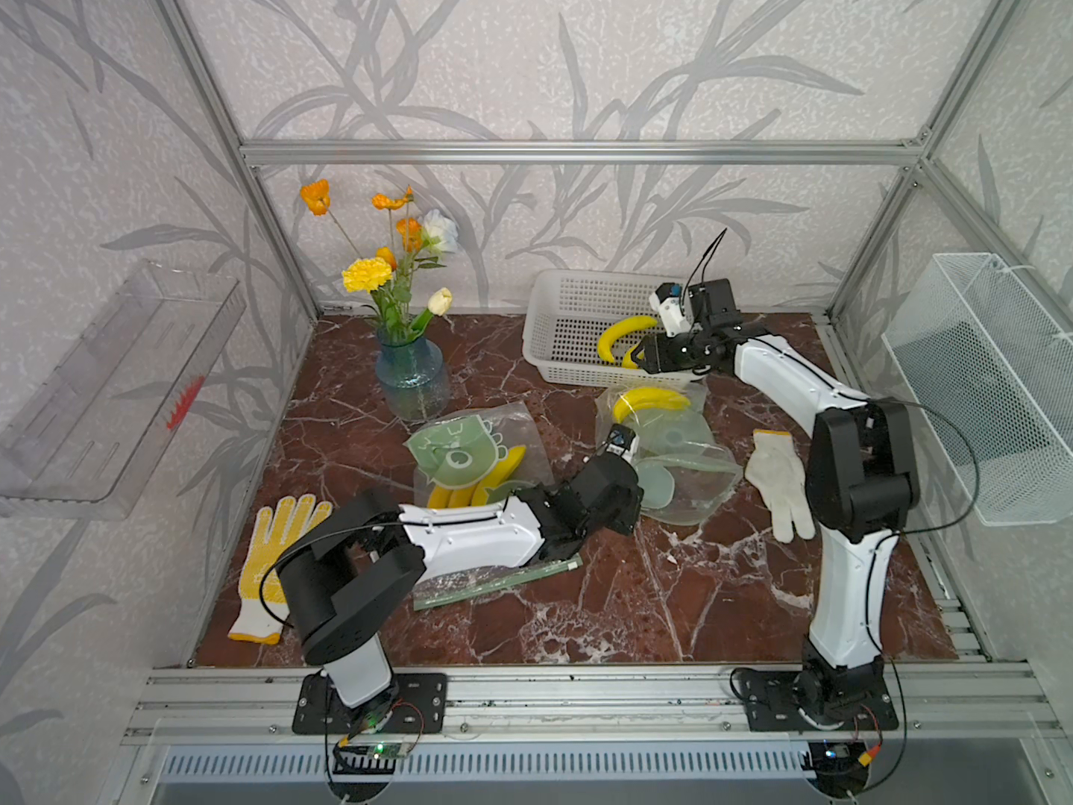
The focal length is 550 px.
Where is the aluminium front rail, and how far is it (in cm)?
(257, 703), 76.5 cm
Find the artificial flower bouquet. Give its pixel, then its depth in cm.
(397, 322), 95.6 cm
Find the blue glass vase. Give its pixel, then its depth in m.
(412, 376), 0.971 m
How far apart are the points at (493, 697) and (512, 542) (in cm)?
33.6
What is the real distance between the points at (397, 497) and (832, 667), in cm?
69.1
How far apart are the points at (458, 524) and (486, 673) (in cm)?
38.5
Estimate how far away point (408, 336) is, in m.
0.938
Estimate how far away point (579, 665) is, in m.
0.790
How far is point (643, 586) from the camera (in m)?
0.855
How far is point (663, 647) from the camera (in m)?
0.801
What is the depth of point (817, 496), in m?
0.587
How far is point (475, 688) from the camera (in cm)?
77.6
